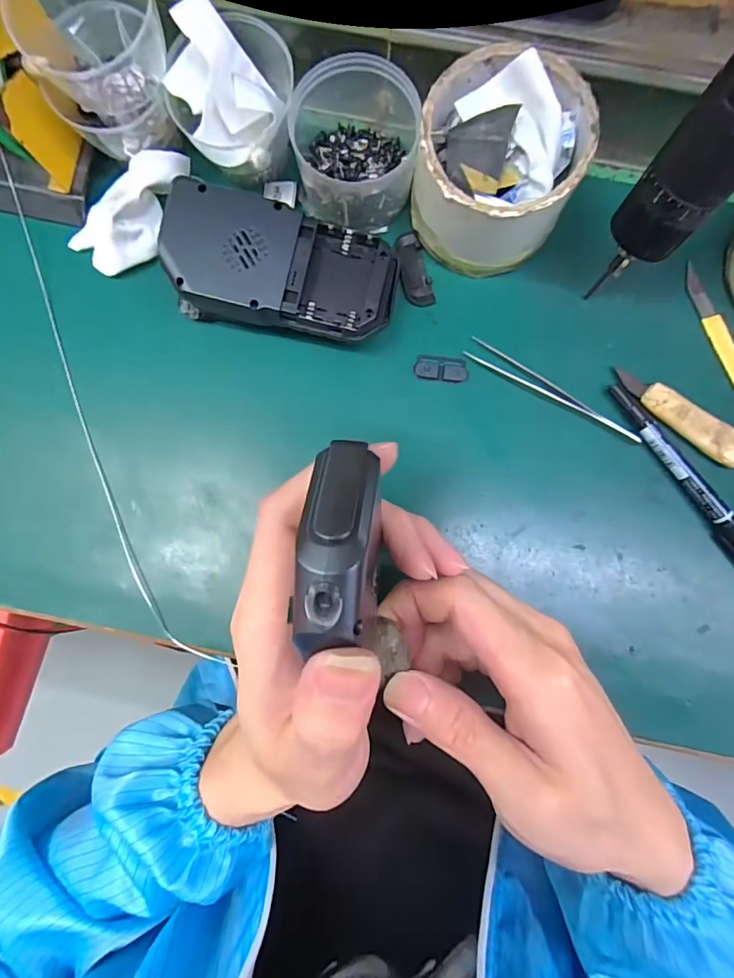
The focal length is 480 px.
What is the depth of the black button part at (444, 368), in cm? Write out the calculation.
Endpoints: (413, 367), (468, 372)
Physical span ≈ 3.1 cm
Apparent span = √((468 − 413)² + (372 − 367)²) = 55 px
Distance = focal length × physical span ÷ apparent span = 480 × 3.1 ÷ 55 = 27.1 cm
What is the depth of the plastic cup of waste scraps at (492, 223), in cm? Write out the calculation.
Endpoints: (503, 43), (503, 273)
Physical span ≈ 11.8 cm
Apparent span = 273 − 43 = 230 px
Distance = focal length × physical span ÷ apparent span = 480 × 11.8 ÷ 230 = 24.6 cm
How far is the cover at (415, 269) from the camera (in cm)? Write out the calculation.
Endpoints: (402, 234), (423, 307)
Physical span ≈ 4.4 cm
Apparent span = √((423 − 402)² + (307 − 234)²) = 76 px
Distance = focal length × physical span ÷ apparent span = 480 × 4.4 ÷ 76 = 27.8 cm
